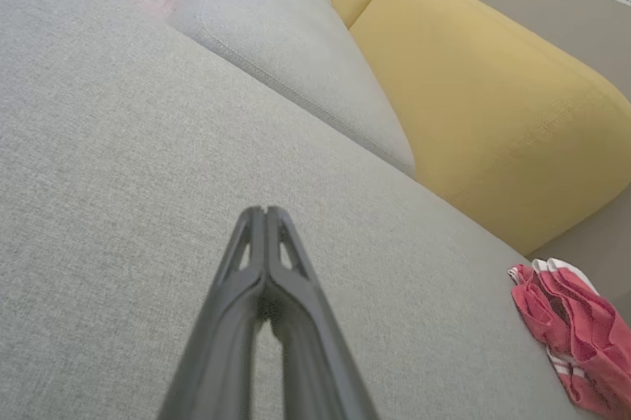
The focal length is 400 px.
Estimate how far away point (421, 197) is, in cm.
54.3
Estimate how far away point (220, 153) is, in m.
0.325
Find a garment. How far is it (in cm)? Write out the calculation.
Pixel: (585, 344)
Edge pixels: (555, 369), (628, 326)
Size in pixels = √((628 − 555)² + (369 − 326)²) = 85 px
Actual size ≈ 8.8 cm
Depth = focal length × actual size / size in pixels = 400 × 8.8 / 85 = 41.4 cm
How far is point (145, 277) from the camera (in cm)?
21.7
